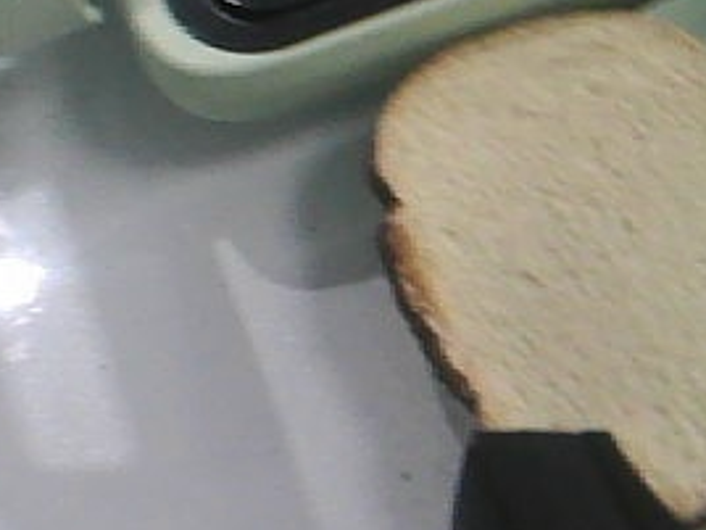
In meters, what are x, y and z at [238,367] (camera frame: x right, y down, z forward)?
(-0.031, 0.028, 0.355)

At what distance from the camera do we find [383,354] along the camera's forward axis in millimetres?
357

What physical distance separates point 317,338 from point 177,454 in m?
0.050

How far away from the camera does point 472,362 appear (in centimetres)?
31.1

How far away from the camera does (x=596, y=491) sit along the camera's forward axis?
4.11 inches

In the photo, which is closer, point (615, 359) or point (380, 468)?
point (615, 359)

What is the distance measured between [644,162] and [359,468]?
106 mm

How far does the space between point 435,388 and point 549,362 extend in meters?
0.047

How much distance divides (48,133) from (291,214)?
0.082 meters

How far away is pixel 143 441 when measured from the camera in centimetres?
34.5

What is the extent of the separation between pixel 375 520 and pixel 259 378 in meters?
0.049

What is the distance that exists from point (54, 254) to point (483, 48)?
13.5cm

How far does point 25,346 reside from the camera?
35.8 cm

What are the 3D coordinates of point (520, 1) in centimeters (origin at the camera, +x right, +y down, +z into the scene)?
(4.4, -7.0, 35.1)

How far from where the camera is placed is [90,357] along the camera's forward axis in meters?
0.356

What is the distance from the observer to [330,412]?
34.9 cm

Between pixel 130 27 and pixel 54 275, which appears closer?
pixel 130 27

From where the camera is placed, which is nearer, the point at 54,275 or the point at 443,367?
the point at 443,367

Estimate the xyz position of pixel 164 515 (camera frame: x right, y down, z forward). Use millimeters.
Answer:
(-49, 65, 336)

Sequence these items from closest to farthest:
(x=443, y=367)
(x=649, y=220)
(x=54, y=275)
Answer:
(x=443, y=367), (x=649, y=220), (x=54, y=275)

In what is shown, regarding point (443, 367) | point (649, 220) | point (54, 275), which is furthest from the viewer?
point (54, 275)

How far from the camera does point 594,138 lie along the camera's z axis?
342mm

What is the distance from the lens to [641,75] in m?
0.350
